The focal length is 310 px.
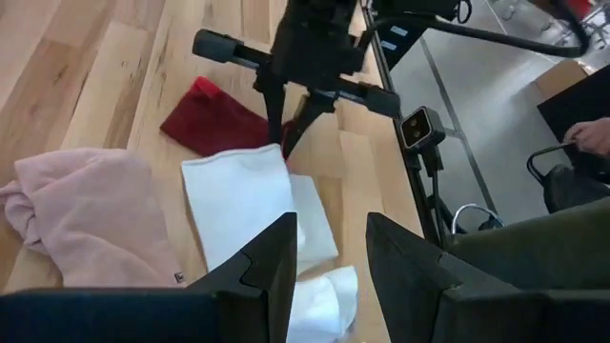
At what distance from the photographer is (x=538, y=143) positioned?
2693mm

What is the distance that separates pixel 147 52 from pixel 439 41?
3096 mm

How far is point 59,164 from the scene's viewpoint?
0.683 feet

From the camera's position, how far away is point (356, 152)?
0.377 m

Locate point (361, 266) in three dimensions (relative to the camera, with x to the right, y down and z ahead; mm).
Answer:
(53, 90, 303)

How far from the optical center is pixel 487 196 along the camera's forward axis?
198.5 centimetres

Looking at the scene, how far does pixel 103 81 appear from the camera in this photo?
0.920ft

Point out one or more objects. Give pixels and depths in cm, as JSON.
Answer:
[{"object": "maroon garment", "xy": [212, 121], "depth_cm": 30.6}]

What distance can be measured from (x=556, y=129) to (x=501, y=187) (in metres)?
1.295

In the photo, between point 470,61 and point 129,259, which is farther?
point 470,61

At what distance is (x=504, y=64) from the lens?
10.786 feet

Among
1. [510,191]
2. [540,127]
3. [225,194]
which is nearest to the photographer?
[225,194]

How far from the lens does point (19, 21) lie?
0.899 ft

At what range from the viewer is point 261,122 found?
1.094 feet

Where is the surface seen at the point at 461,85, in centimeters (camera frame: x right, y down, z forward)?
(131.4, -75.7, 260.7)

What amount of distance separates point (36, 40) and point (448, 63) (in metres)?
2.976

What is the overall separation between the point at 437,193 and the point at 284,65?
25.6 cm

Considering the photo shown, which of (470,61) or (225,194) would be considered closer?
(225,194)
